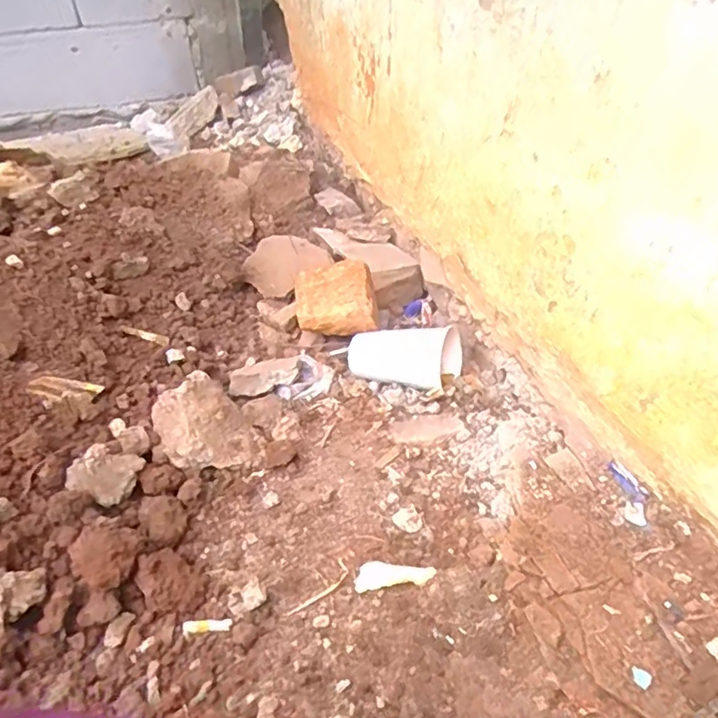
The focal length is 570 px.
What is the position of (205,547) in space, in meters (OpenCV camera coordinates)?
(-0.157, 0.193, 0.580)

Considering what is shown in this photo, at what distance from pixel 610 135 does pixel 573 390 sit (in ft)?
0.811

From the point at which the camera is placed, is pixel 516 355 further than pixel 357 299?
No

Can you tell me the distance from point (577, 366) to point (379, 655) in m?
0.330

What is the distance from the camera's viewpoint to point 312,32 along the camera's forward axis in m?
1.186

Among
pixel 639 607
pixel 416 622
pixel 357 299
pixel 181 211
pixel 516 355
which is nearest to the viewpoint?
pixel 639 607

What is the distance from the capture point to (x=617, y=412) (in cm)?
52.8

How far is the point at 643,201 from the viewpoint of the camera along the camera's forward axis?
1.437 ft

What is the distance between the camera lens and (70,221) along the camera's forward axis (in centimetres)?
80.4

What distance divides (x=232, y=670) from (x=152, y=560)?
121 millimetres

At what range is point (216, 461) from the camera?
2.074ft

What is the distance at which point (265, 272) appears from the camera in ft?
2.845

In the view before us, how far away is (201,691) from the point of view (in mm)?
481

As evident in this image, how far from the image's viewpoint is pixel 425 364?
2.297ft

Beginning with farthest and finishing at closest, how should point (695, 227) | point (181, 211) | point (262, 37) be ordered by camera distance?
point (262, 37)
point (181, 211)
point (695, 227)

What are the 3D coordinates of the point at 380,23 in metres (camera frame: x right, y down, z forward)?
(0.031, -0.486, 0.822)

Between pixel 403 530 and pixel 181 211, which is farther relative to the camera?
pixel 181 211

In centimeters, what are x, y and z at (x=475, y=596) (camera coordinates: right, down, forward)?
(10.3, 21.1, 50.3)

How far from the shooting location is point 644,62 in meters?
0.410

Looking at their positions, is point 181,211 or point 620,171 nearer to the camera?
point 620,171

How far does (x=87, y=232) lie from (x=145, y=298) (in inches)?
5.17

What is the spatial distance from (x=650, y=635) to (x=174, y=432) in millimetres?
479

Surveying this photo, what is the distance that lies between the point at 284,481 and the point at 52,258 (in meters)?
0.412
